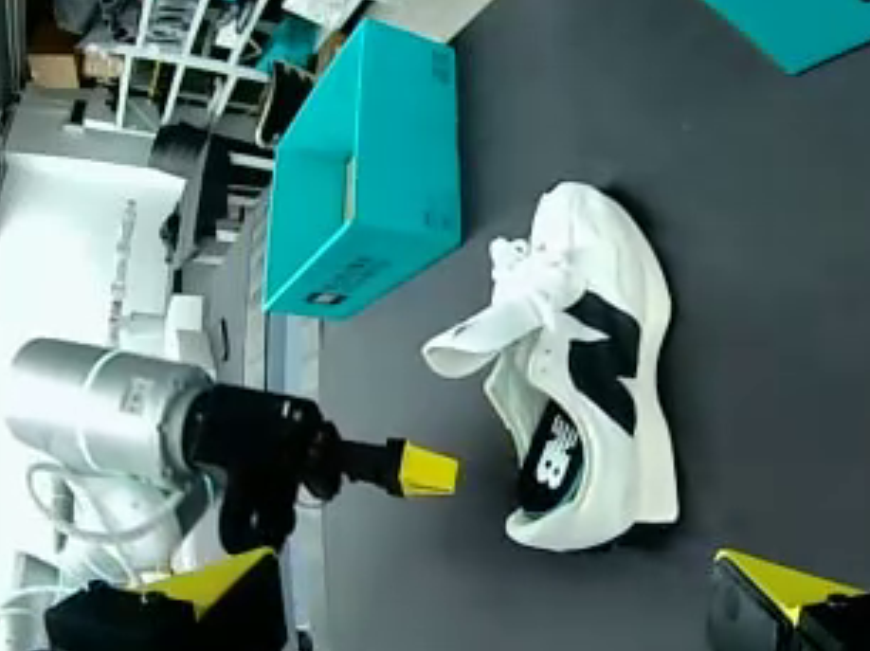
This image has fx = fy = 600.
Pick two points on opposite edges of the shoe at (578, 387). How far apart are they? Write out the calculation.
Real size: about 24.0 cm
Endpoints: (508, 240), (645, 527)
Apparent size = sqrt((645 - 508)^2 + (527 - 240)^2) = 318 px
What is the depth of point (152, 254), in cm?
413.5
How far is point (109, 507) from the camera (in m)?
0.400
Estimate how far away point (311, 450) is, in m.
0.379
